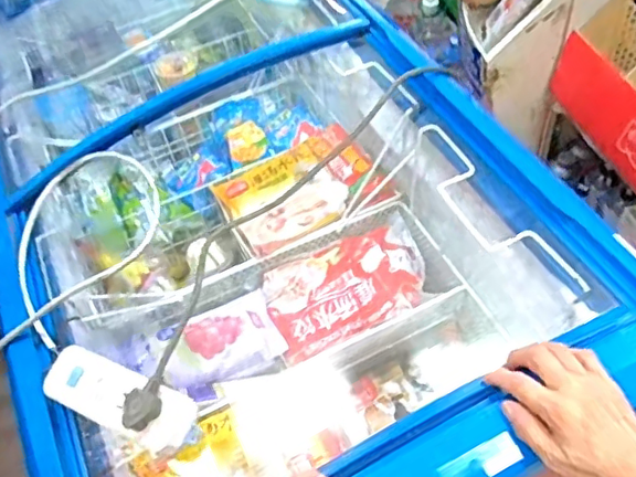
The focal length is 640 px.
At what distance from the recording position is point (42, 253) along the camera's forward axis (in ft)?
2.685

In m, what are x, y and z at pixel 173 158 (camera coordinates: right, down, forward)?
(-0.256, -0.142, 1.130)

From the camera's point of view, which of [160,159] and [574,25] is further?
[574,25]

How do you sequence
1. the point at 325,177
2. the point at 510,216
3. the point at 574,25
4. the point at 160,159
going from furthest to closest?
1. the point at 574,25
2. the point at 160,159
3. the point at 325,177
4. the point at 510,216

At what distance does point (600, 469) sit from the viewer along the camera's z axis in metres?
0.453

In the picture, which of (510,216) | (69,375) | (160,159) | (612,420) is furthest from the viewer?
(160,159)

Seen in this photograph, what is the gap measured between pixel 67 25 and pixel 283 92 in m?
0.890

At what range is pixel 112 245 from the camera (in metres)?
1.022

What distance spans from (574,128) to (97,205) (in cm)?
103.8

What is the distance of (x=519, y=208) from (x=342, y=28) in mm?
401

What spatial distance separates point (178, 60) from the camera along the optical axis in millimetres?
1182

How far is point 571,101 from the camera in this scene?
4.443 feet

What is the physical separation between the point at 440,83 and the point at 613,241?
299 millimetres

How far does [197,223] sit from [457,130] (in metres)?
0.474

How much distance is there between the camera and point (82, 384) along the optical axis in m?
0.625

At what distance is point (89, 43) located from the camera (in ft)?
4.740

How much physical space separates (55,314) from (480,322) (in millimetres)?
523

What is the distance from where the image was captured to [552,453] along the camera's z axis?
1.550 feet

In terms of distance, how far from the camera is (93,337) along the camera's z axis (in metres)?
0.790

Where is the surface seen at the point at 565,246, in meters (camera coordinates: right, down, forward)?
(0.255, 0.009, 0.654)

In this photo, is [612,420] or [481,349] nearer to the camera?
[612,420]

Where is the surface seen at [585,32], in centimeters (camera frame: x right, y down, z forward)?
(55.2, -42.5, 131.0)

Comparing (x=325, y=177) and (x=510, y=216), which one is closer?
(x=510, y=216)
